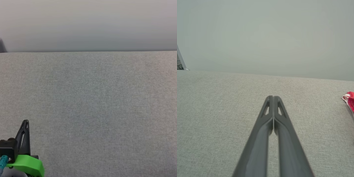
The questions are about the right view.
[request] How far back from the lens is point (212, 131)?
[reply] 25.2 cm
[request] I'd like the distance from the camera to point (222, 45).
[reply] 69.9 cm
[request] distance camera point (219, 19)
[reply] 61.7 cm
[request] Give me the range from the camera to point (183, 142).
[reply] 23.5 cm
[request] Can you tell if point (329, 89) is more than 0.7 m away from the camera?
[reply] No
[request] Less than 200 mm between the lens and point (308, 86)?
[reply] No
